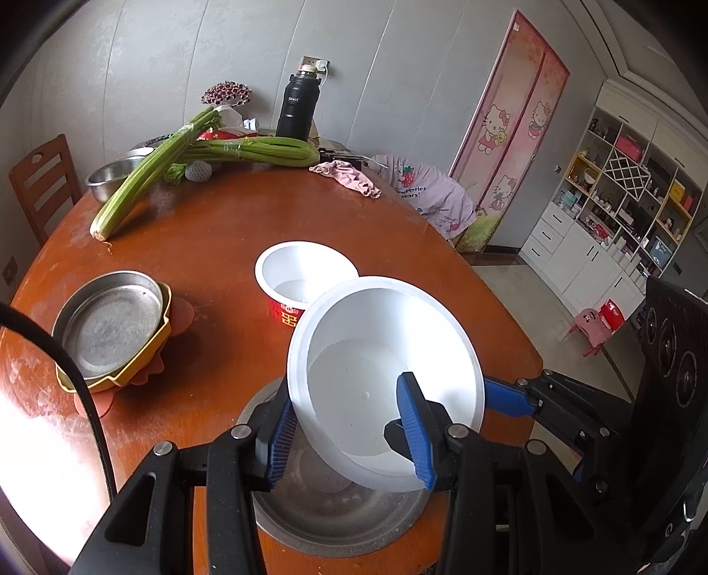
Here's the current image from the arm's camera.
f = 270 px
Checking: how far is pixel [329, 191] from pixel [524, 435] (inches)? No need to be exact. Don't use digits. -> twenty-three inches
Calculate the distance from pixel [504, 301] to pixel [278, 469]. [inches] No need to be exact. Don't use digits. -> ninety inches
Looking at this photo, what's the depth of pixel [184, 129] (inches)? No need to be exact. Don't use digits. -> fifteen inches
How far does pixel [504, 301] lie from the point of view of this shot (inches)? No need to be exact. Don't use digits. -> seventy-eight inches
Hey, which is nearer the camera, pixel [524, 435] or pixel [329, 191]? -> pixel [524, 435]
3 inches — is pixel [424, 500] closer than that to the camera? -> nope
